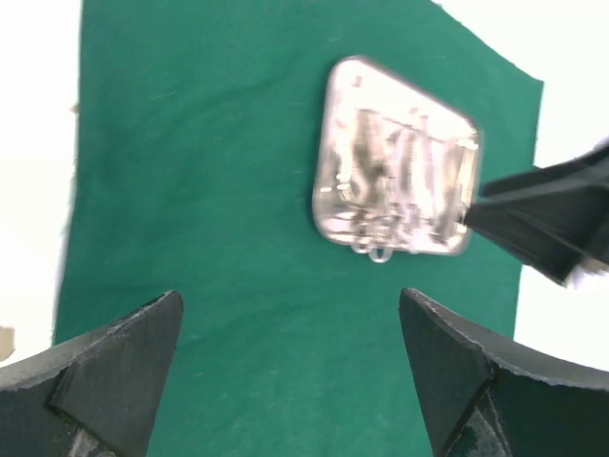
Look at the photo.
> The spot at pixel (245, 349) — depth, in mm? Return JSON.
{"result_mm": 289}
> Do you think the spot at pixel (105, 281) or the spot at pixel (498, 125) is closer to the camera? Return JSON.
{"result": "spot at pixel (105, 281)"}
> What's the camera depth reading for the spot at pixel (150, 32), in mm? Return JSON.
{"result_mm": 233}
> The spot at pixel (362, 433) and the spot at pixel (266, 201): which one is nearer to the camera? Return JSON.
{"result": "spot at pixel (266, 201)"}
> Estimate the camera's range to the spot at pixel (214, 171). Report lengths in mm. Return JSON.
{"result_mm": 264}
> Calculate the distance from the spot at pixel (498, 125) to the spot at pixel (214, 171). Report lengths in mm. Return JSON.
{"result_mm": 416}
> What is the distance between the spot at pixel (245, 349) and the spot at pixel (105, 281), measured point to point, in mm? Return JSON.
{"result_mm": 115}
